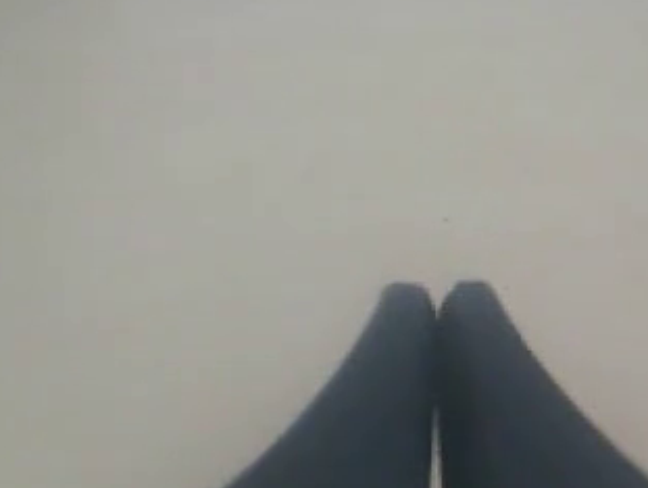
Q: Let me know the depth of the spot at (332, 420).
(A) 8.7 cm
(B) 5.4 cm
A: (A) 8.7 cm
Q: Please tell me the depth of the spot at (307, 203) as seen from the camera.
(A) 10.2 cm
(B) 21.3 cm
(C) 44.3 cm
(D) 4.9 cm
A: (C) 44.3 cm
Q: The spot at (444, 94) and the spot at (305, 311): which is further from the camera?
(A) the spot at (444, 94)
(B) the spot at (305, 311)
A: (A) the spot at (444, 94)
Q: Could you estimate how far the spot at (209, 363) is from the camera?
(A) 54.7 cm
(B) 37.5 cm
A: (B) 37.5 cm
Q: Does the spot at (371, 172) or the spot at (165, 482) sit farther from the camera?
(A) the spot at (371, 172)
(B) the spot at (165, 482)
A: (A) the spot at (371, 172)
